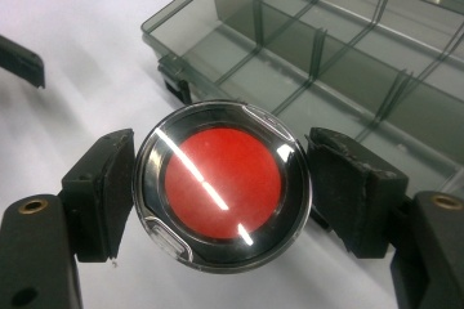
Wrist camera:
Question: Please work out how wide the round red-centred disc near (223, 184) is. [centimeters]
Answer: 3.5 cm

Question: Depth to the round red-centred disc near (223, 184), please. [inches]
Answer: 3.3 in

